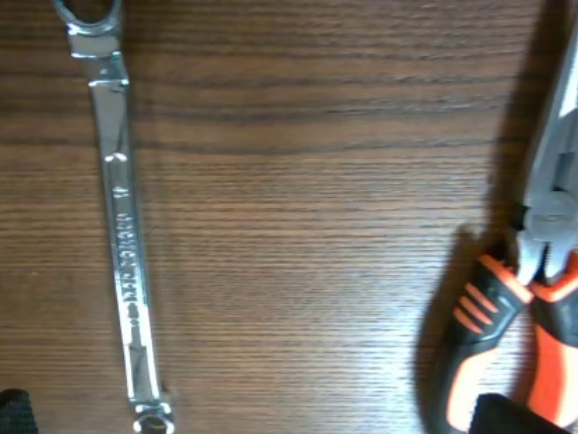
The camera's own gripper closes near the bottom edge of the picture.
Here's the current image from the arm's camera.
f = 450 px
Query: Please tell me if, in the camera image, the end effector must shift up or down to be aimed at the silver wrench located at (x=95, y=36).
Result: Move up in the image.
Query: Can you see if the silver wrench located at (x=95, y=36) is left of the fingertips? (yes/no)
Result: yes
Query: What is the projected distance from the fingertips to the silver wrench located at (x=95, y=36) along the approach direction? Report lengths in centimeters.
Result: 6.2 centimeters along the approach axis.
